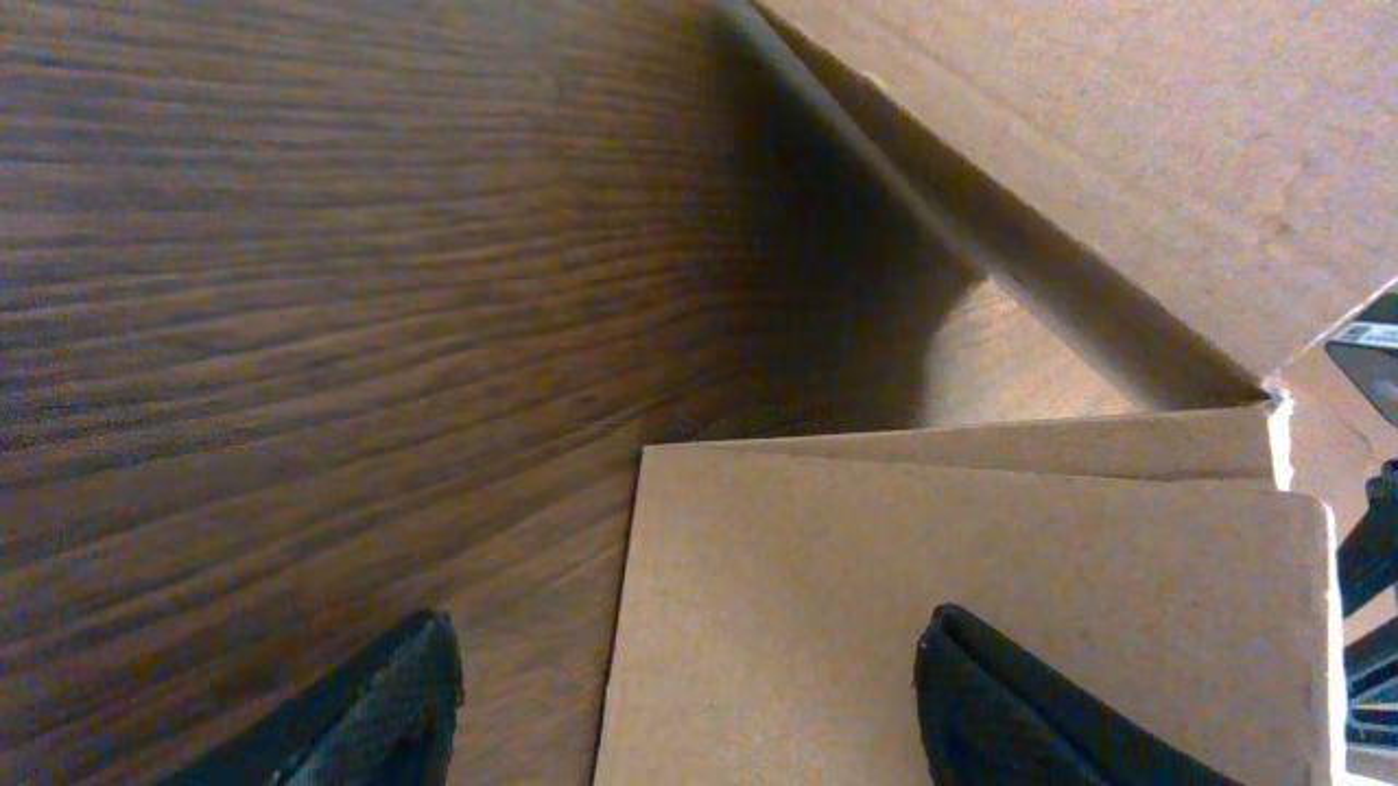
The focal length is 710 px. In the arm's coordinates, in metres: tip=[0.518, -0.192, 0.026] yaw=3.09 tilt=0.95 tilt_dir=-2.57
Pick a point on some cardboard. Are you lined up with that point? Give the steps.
Cardboard: at (1158, 581)
Spot straight below the gripper: (526, 596)
Offset right in the picture: about 0.031 m
Offset up in the picture: about 0.011 m
Picture right, in the arm's axes = (cos(yaw), sin(yaw)) = (cos(3.09), sin(3.09)) = (-0.999, 0.052)
Picture up, in the arm's axes = (-sin(yaw), cos(yaw)) = (-0.052, -0.999)
Move = offset right * picture right + offset up * picture up = 0.031 * (-0.999, 0.052) + 0.011 * (-0.052, -0.999) = (-0.032, -0.009) m
Target = tip + move = (0.518, -0.192) + (-0.032, -0.009) = (0.486, -0.201) m
Length of the move = sqrt((-0.032)^2 + (-0.009)^2) = 0.033 m
Lined up (within 0.02 m)? 0.033 >= 0.02, so no
